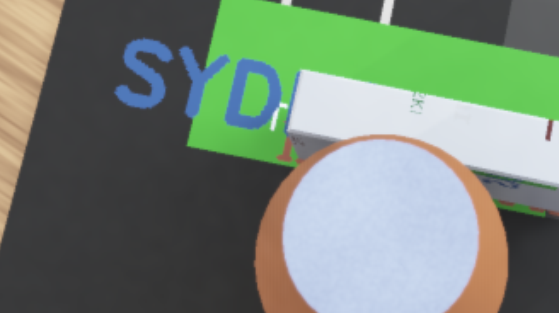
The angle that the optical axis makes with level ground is 80°.
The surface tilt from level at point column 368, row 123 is 0°.
